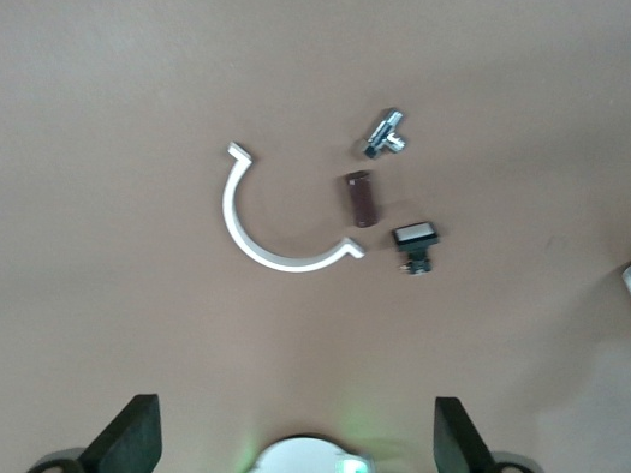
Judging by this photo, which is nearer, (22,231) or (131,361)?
(22,231)

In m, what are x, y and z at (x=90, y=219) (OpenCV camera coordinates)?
(-0.269, -0.021, 0.562)

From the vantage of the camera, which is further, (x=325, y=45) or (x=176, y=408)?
(x=176, y=408)

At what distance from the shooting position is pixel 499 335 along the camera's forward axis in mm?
638

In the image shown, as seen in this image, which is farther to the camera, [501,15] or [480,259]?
[480,259]

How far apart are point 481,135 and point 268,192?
0.256 meters

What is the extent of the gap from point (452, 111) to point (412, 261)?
0.182m

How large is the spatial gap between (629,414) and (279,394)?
0.541 meters

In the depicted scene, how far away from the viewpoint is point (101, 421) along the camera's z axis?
2.210 ft

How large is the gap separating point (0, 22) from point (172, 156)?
8.23 inches

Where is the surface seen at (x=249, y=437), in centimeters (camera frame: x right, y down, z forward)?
(-9.9, 30.2, 69.1)

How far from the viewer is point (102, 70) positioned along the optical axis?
501 mm

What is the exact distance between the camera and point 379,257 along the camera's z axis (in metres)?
0.589

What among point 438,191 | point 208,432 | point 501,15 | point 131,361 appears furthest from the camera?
point 208,432

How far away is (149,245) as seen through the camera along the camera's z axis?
1.888 feet

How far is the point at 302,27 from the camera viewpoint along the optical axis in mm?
490

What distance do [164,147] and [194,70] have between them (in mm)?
92

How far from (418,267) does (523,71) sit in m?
0.251

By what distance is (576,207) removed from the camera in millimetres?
570

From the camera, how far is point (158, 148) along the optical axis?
53.3cm

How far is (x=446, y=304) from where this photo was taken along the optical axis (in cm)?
61.6

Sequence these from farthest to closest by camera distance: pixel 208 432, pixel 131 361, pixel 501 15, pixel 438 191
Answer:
pixel 208 432, pixel 131 361, pixel 438 191, pixel 501 15

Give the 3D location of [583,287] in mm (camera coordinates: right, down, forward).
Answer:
(361, 69, 613)
